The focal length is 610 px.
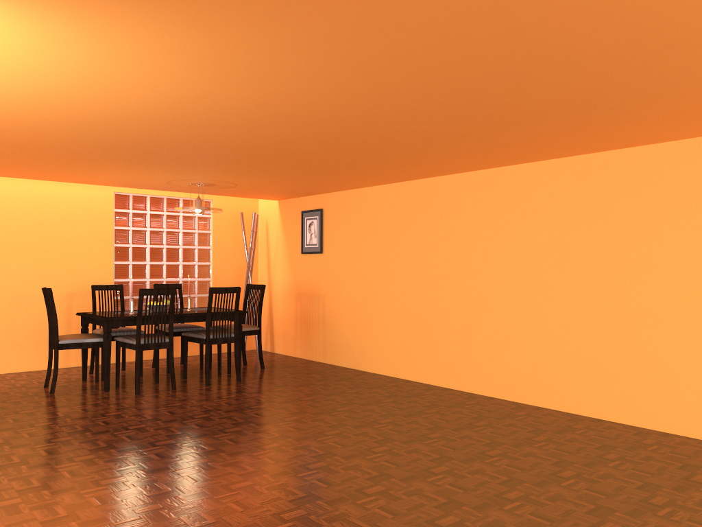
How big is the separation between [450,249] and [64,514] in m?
3.34

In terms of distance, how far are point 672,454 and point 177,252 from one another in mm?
5012

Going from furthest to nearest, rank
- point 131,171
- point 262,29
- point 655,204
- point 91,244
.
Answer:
point 91,244
point 131,171
point 655,204
point 262,29

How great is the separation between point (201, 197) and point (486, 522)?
5.19 metres

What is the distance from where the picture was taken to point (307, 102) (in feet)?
9.07

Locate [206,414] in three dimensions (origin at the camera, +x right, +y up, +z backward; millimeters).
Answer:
(-943, -988, -3975)

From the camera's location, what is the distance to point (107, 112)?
117 inches

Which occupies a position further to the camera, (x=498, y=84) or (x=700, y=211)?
(x=700, y=211)

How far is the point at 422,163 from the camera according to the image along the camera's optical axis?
4.37 meters

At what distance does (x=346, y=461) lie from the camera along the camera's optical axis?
3.03 metres

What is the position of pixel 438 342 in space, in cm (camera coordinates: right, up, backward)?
(71, -65, -497)

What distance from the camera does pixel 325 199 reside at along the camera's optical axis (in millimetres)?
6159

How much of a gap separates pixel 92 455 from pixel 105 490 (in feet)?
1.81

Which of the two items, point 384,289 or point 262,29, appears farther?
point 384,289

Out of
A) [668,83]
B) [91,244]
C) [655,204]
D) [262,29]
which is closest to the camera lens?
[262,29]

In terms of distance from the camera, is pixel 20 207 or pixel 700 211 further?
pixel 20 207

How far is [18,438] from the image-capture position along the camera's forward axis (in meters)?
3.42

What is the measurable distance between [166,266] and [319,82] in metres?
4.46

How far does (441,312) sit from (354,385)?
929 millimetres

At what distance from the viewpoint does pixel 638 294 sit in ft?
12.2

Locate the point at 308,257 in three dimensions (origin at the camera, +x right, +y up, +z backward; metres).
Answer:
(-0.44, 0.06, -6.38)

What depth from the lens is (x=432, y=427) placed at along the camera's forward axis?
12.1 ft

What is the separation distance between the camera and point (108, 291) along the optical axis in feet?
19.9
